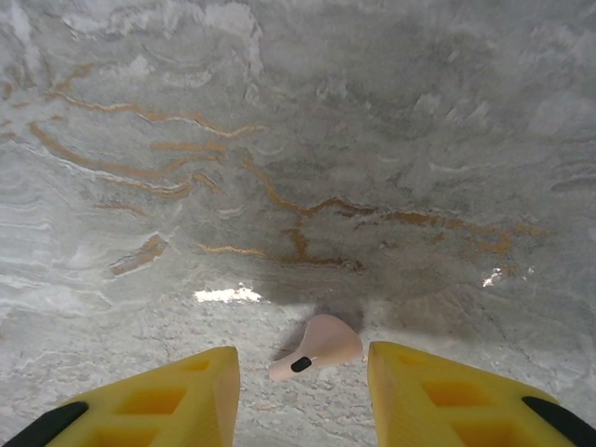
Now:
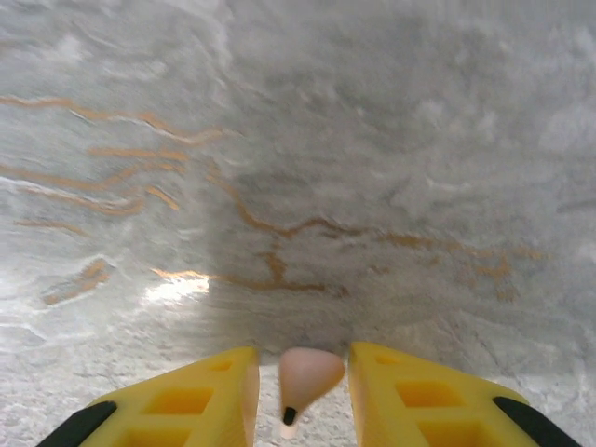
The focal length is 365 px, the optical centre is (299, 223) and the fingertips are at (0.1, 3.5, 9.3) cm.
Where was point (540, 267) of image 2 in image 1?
[540, 243]
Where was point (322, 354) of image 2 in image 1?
[341, 325]
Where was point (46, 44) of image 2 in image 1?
[122, 63]
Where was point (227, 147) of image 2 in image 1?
[259, 139]
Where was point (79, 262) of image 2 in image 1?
[140, 238]
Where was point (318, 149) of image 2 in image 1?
[334, 139]
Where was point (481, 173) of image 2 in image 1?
[478, 156]
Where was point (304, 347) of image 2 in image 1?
[324, 316]
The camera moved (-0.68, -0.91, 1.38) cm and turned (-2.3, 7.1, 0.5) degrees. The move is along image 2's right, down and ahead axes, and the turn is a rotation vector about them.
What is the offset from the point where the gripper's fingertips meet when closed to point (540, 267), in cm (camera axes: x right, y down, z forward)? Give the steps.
Same point in image 1: (540, 243)
Lens distortion: small
Without the rotation = (540, 243) rotated by (2.3, -7.1, -0.5) degrees = (480, 226)
Disparity in x = 480 - 540 = -60 px
Pixels from centre = 480 - 299 = 181 px
Depth = (focal length * move right - pixels from centre * move ahead) / disparity = (365 * (-0.68) - 181 * 1.38) / (-60) = (-248.2 - 249.78) / (-60) = -497.98 / (-60) = 8.3 cm
Right of the camera = (x - centre x) * depth / focal length = (540 - 299) * 8.3 / 365 = 5.5 cm
Down from the camera = (y - centre y) * depth / focal length = (267 - 223) * 8.3 / 365 = 1.0 cm
From the fingertips = (right, down, depth) - fingertips = (5.5, 1.0, 8.3) - (0.1, 3.5, 9.3) = (5.4, -2.5, -1.0) cm
If I closed now, would that point be between the fingertips? no
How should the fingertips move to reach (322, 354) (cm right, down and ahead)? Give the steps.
Same point in image 1: (341, 325)
Lens distortion: small
Without the rotation = (341, 325) rotated by (2.3, -7.1, -0.5) degrees = (296, 309)
Disparity in y = 309 - 354 = -45 px
Pixels from centre = 309 - 223 = 86 px
Depth = (focal length * move down - pixels from centre * move ahead) / disparity = (365 * (-0.91) - 86 * 1.38) / (-45) = (-332.15 - 118.68) / (-45) = -450.83 / (-45) = 10.0 cm
Right of the camera = (x - centre x) * depth / focal length = (322 - 299) * 10.0 / 365 = 0.6 cm
Down from the camera = (y - centre y) * depth / focal length = (354 - 223) * 10.0 / 365 = 3.6 cm
From the fingertips = (right, down, depth) - fingertips = (0.6, 3.6, 10.0) - (0.1, 3.5, 9.3) = (0.5, 0.1, 0.7) cm
If I closed now, would that point be between the fingertips? maybe
